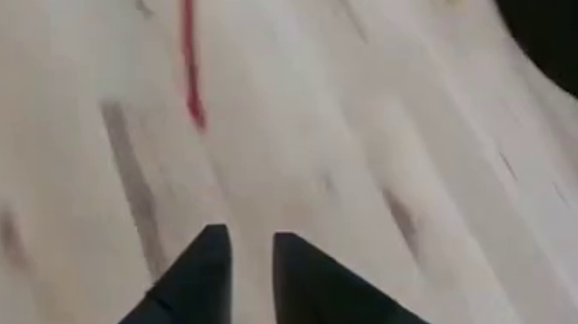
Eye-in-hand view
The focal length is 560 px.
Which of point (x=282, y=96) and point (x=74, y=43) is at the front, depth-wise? Point (x=74, y=43).
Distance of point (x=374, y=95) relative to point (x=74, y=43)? About 17.1 centimetres.
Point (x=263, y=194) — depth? About 26.5 centimetres.
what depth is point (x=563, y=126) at About 40.0 centimetres.
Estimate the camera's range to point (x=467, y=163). About 33.8 centimetres.
